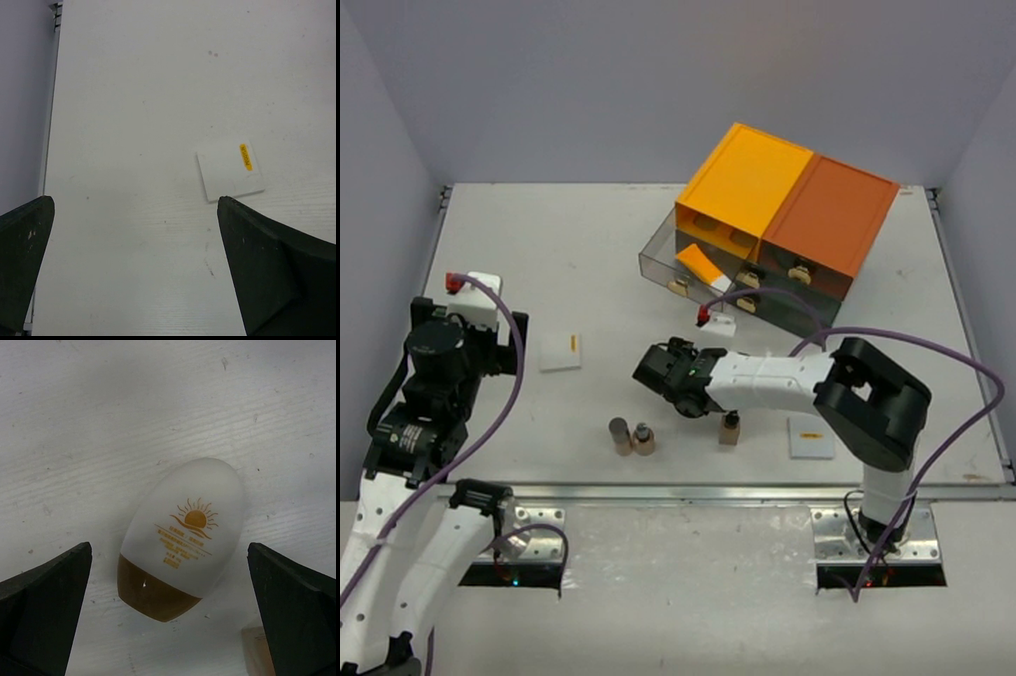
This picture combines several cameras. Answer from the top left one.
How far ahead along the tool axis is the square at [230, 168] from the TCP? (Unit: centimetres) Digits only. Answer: 15.5
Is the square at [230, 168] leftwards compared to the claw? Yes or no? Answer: No.
